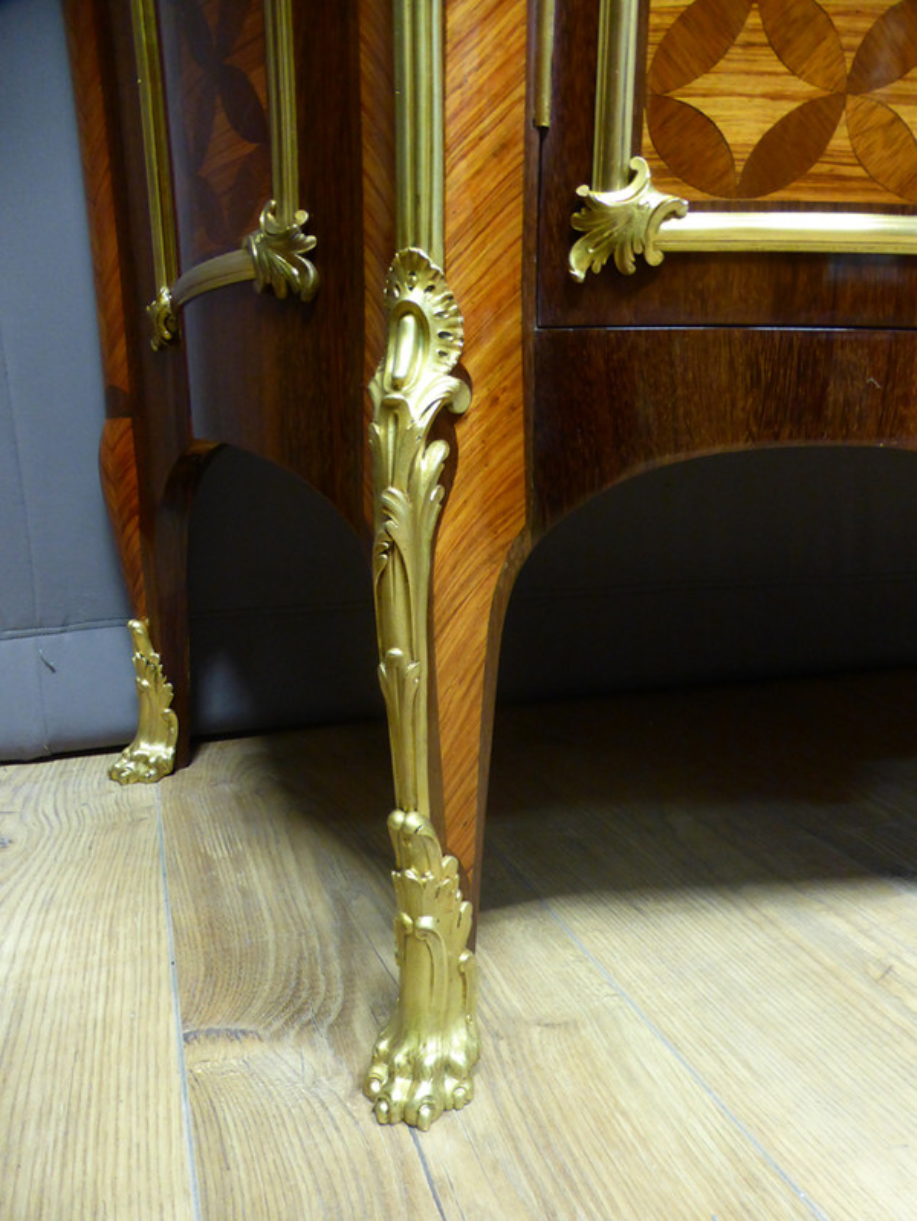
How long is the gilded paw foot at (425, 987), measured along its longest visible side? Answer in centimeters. 12.0
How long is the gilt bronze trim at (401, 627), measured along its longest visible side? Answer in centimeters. 33.3
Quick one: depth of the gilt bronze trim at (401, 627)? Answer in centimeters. 53.1
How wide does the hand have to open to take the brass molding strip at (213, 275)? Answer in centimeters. 1.4
